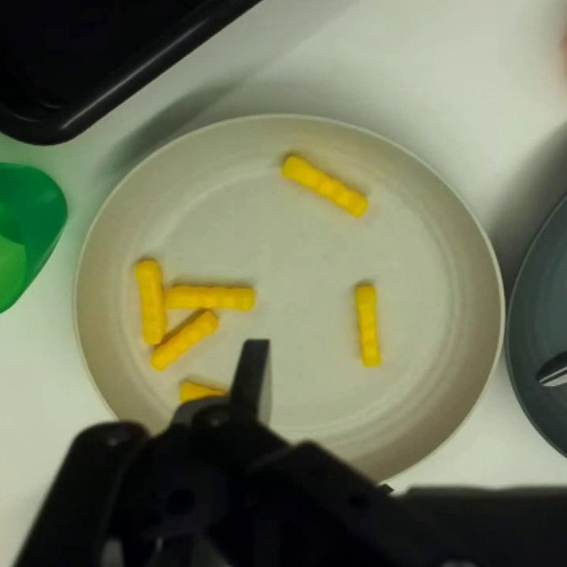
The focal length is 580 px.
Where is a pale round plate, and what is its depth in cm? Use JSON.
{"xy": [205, 211], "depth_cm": 34.2}
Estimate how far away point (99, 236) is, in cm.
32.7
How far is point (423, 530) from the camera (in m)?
0.08
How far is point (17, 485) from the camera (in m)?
0.43
